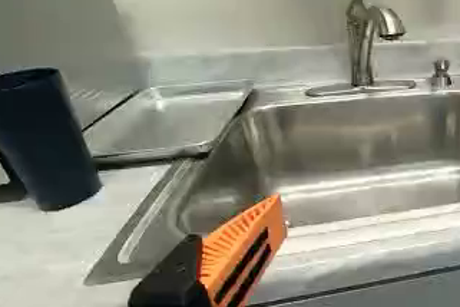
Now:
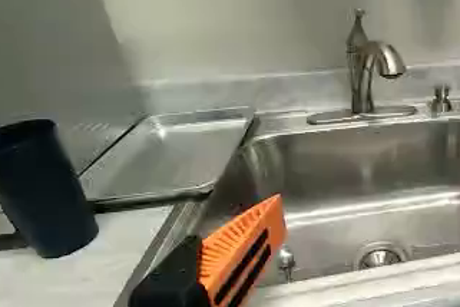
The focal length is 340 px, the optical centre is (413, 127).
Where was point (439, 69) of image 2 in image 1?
[438, 46]
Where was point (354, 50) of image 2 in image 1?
[354, 21]
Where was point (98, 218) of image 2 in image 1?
[98, 174]
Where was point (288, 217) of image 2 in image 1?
[287, 191]
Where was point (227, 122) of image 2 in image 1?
[225, 94]
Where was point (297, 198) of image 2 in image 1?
[296, 172]
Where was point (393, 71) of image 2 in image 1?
[392, 31]
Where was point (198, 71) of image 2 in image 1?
[197, 43]
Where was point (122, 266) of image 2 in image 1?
[120, 215]
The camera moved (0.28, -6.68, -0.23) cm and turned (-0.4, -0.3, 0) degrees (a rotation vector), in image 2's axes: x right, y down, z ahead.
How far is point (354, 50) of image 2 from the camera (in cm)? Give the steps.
Same point in image 1: (354, 21)
Lens distortion: small
Without the rotation = (354, 21) rotated by (0.4, 0.3, 0) degrees = (356, 18)
Disparity in y = 18 - 50 = -32 px
Pixels from centre = 18 - 127 = -109 px
Depth = (focal length × move down - pixels from centre × move ahead) / disparity = (340 × (-6.68) - (-109) × (-0.23)) / (-32) = (-2271.2 - 25.07) / (-32) = -2296.27 / (-32) = 71.8 cm
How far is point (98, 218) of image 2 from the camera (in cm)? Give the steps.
Same point in image 1: (98, 174)
Lens distortion: too large to triangulate
Depth ≈ 48.7 cm
